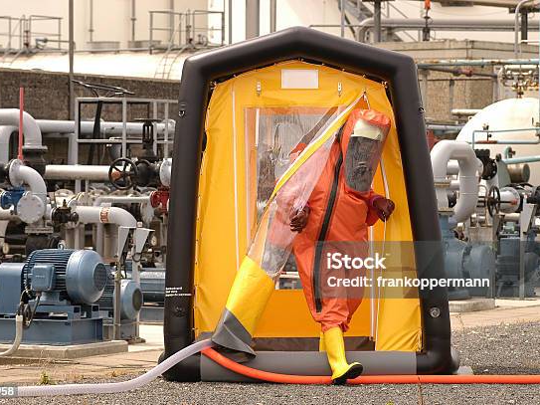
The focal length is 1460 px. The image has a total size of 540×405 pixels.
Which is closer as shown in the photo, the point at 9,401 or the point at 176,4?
the point at 9,401

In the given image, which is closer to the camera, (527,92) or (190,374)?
(190,374)

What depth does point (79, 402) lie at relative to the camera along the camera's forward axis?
800 cm

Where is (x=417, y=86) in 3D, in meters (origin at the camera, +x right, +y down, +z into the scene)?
(0.93, -0.74, 9.22)

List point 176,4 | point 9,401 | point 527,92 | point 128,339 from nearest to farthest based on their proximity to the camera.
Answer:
point 9,401 → point 128,339 → point 527,92 → point 176,4

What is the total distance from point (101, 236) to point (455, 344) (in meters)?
8.92

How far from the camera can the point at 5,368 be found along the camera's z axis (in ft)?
37.2

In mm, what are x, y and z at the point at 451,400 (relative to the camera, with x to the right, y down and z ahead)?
(1004, 1092, 8038)

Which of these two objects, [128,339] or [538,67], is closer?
[128,339]

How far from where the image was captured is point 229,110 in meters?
9.48

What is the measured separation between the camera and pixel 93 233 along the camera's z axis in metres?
21.9

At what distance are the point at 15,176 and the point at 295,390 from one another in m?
8.47

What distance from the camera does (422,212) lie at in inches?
361

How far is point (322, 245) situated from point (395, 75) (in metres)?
1.21

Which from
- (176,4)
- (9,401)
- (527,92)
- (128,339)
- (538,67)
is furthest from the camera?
(176,4)

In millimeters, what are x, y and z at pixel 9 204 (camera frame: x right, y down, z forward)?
(-2956, 23, 16497)

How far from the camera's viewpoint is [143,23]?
1564 inches

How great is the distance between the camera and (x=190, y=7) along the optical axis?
4027cm

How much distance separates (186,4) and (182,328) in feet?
105

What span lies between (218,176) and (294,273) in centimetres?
81

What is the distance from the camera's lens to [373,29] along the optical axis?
124ft

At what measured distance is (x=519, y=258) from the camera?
20007 millimetres

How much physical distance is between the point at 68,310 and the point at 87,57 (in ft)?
84.0
